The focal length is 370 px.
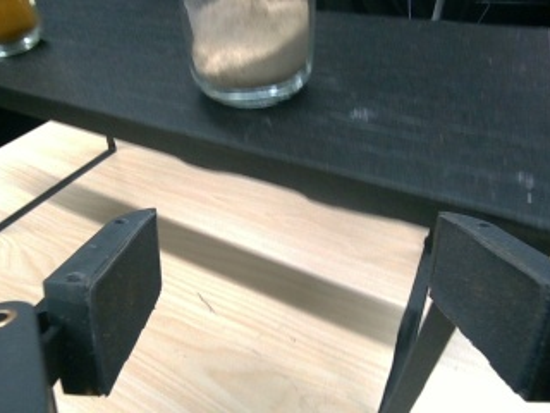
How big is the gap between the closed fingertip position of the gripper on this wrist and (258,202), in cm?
31.6

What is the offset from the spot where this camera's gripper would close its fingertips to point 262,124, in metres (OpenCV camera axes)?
(-0.010, -0.041, 0.046)

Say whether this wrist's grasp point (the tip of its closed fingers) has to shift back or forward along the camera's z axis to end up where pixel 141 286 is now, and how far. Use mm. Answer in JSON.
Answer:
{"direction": "back", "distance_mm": 27}

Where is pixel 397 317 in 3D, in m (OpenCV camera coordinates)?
(0.101, 0.092, 0.313)

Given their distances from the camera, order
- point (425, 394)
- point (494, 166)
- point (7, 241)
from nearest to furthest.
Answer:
point (494, 166)
point (425, 394)
point (7, 241)

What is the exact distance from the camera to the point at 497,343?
76mm

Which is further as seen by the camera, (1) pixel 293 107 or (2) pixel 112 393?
(2) pixel 112 393

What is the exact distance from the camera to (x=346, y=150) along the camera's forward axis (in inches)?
5.59

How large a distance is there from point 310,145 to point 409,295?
22.6 cm

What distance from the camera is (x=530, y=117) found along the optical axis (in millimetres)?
158

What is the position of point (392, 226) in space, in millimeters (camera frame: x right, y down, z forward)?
(123, 21, 396)

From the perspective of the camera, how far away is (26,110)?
20.0 cm

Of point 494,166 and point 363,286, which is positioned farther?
point 363,286

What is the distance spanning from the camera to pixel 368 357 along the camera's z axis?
289 mm

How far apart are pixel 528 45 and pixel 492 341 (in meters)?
0.21

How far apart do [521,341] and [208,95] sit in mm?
146

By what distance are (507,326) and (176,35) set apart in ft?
0.84

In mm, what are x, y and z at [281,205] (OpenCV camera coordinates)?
(6, -1, 424)

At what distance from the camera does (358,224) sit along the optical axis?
398mm

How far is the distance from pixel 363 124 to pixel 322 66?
0.216ft

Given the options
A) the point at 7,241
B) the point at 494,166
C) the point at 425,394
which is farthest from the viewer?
the point at 7,241

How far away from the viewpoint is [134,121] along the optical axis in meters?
0.17

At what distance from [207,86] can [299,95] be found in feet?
0.14

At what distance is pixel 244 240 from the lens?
38.4cm

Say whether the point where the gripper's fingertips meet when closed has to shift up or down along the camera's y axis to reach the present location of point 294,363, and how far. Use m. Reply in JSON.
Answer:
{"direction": "down", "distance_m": 0.113}

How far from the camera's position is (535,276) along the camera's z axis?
0.222 ft

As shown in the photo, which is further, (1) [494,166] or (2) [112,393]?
(2) [112,393]
